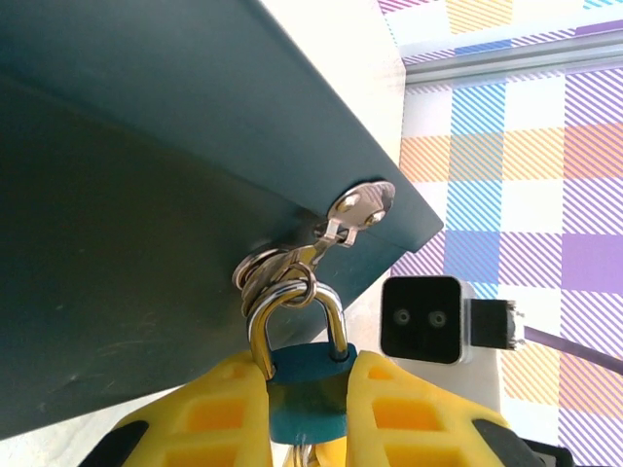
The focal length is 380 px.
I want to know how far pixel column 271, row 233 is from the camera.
Close to 9.4 cm.

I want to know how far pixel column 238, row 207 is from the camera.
Close to 8.1 cm.

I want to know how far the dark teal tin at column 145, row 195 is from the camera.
Close to 6.6 cm.

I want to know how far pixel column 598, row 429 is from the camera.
Close to 54.4 cm.

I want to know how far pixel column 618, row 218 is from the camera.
Close to 57.0 cm.

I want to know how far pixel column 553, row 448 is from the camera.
Close to 15.3 cm.

